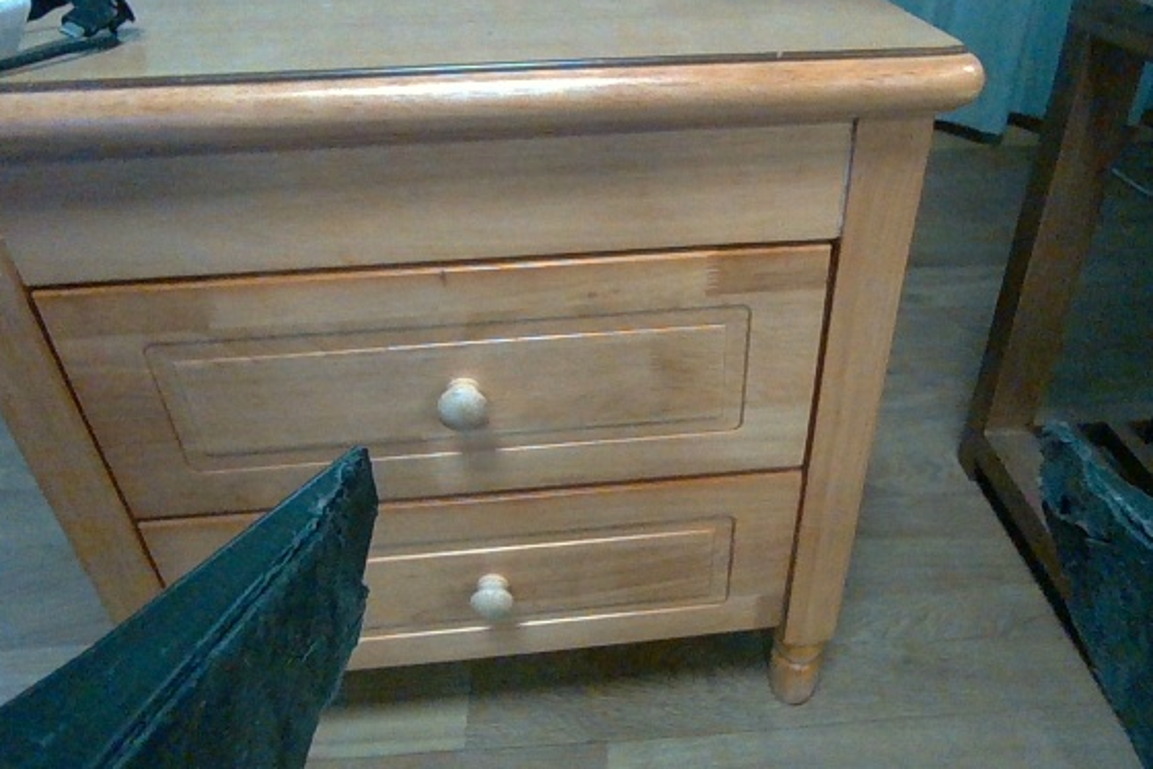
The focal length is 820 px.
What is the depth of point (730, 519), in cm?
50.1
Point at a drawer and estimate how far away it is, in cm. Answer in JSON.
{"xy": [634, 367], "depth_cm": 42.6}
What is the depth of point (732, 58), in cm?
35.2
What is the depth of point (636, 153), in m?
0.36
